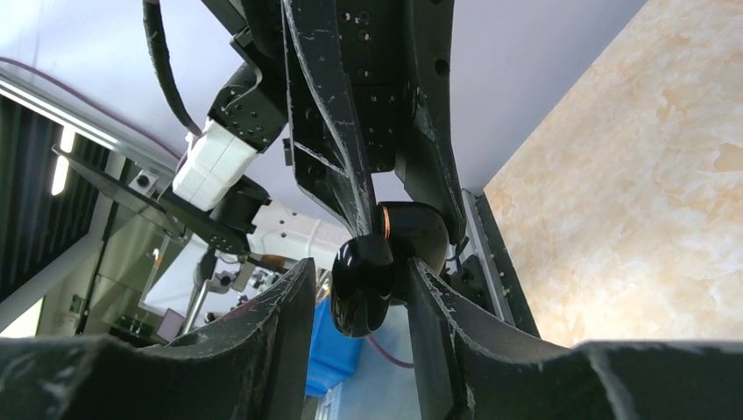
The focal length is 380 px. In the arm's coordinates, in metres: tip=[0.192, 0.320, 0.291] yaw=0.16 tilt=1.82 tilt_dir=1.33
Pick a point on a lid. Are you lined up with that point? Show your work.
Lid: at (362, 289)
Going straight down, the gripper lands: below the image
Offset right in the image ≈ -0.001 m
Offset up in the image ≈ -0.015 m, ignoring height (the point only appears above the landing spot because of the viewpoint)
Image right, in the arm's axes = (cos(yaw), sin(yaw)) = (cos(0.16), sin(0.16)) = (0.987, 0.159)
Image up, in the arm's axes = (-sin(yaw), cos(yaw)) = (-0.159, 0.987)
Move = offset right * image right + offset up * image up = -0.001 * (0.987, 0.159) + (-0.015) * (-0.159, 0.987) = (0.001, -0.015) m
Goal = tip + move = (0.192, 0.320) + (0.001, -0.015) = (0.193, 0.305) m
Distance to move = sqrt(0.001^2 + (-0.015)^2) = 0.015 m
Lined up (within 0.02 m)? 0.015 < 0.02, so yes
